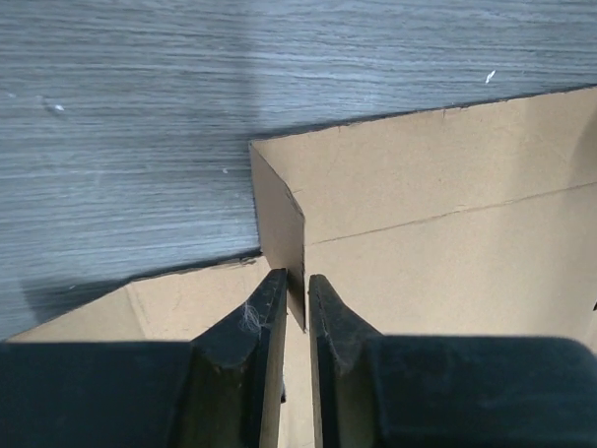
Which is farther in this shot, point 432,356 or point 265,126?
point 265,126

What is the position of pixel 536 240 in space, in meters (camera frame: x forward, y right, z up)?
(0.247, 0.154, -0.011)

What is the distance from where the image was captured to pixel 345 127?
6.86 inches

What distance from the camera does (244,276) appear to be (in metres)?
0.200

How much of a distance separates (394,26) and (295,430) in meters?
0.270

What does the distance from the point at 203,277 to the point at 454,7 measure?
0.166m

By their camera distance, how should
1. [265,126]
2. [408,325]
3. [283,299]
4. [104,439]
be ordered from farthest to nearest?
[408,325], [265,126], [283,299], [104,439]

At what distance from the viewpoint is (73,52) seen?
0.134 metres

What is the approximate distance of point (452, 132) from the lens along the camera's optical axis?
0.190 metres

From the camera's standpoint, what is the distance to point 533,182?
221 millimetres

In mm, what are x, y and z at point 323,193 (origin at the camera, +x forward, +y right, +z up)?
(188, 12, 15)

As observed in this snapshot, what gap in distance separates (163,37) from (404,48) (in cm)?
9.7

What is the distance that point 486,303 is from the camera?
0.267 metres

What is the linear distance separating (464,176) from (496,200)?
1.21 inches

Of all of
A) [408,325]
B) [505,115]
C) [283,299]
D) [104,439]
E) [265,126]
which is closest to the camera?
[104,439]

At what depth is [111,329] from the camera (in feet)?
0.636

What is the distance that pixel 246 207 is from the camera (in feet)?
0.595

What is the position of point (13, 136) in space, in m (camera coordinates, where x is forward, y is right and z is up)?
(0.142, -0.106, 0.032)

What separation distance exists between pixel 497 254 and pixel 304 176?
5.68 inches

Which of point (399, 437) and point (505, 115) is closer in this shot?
point (399, 437)

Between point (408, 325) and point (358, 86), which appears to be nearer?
point (358, 86)

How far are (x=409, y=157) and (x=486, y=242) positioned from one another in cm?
8.8

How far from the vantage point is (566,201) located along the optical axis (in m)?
0.236
